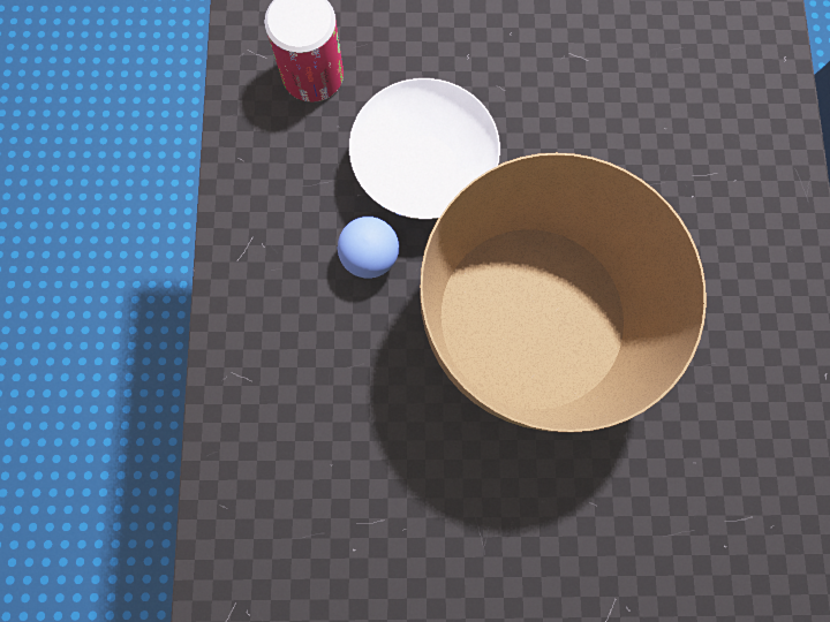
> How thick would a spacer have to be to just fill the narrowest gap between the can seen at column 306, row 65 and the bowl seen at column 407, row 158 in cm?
5.9 cm
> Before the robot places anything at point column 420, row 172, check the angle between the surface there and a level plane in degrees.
0 degrees
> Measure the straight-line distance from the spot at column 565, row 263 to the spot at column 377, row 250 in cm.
22.0 cm
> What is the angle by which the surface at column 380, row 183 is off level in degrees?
45 degrees
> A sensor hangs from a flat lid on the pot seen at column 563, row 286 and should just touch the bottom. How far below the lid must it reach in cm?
14.5 cm
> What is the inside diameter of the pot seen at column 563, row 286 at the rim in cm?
25.6 cm
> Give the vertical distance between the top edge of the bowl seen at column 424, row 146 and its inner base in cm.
5.3 cm
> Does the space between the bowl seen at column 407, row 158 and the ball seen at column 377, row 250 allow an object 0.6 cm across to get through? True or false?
true
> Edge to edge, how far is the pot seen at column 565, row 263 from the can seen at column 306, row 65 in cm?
22.5 cm
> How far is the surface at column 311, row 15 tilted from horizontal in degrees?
0 degrees
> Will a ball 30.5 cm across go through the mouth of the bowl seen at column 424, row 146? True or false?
false
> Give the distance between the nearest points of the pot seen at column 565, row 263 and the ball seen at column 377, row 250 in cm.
4.5 cm
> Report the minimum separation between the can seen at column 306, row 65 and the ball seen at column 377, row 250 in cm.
16.7 cm
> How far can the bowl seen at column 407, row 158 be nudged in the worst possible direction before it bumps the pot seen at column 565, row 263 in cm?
1.2 cm
